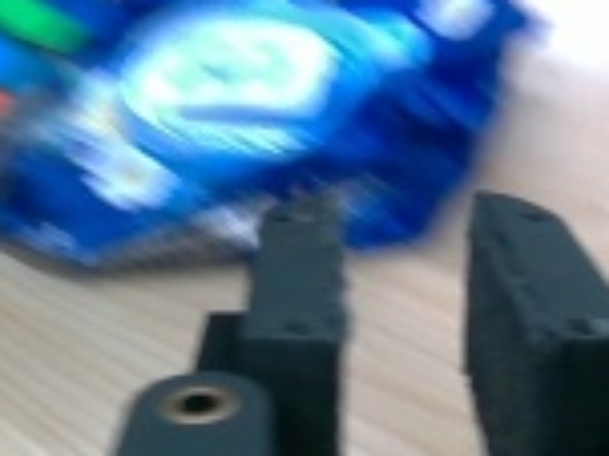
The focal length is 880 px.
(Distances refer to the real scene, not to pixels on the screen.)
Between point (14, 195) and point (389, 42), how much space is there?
5.60 inches

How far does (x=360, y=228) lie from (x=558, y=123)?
10.3 cm

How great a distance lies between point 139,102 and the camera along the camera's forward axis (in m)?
0.312

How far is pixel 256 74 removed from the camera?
307 millimetres

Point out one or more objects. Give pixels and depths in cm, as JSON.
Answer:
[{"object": "blue packet", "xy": [248, 110], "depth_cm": 30.0}]

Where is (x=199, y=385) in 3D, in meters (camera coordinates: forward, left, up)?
(0.072, 0.008, -0.013)

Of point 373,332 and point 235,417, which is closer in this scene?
point 235,417

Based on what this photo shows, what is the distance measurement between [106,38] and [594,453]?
0.301 metres

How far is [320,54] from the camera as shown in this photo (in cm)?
31.1

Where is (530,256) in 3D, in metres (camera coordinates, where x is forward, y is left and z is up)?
(0.087, -0.023, -0.003)

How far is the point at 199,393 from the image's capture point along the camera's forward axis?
7.1 centimetres

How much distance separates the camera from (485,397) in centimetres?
9.1

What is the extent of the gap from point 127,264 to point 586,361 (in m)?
0.228

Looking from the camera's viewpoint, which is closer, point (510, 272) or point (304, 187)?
point (510, 272)

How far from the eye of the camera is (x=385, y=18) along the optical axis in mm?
334

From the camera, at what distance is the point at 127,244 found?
10.83 inches

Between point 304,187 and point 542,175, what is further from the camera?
point 542,175

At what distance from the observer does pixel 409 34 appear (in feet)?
1.064
